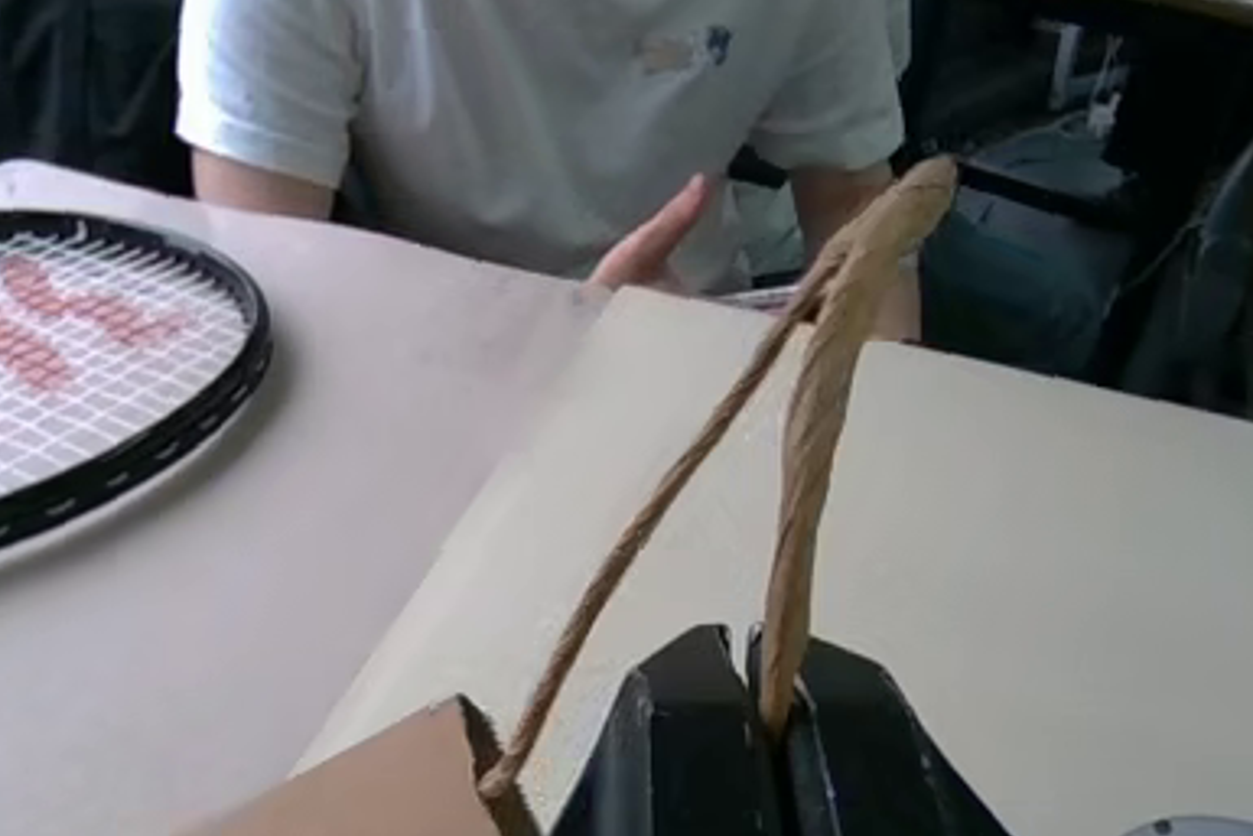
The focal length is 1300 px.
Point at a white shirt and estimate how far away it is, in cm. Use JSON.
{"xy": [532, 56], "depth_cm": 84.0}
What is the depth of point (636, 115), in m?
0.882
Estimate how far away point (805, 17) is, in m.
0.880
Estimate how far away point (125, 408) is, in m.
0.535
